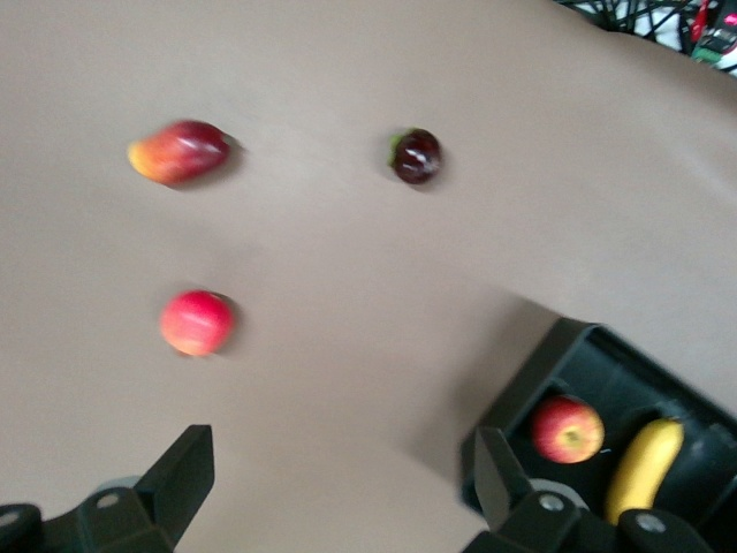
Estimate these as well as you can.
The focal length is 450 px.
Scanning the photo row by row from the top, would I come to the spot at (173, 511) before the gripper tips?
no
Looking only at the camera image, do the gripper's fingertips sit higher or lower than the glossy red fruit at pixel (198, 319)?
lower
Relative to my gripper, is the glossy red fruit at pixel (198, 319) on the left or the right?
left
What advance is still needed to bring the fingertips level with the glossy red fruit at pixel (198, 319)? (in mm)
356 mm
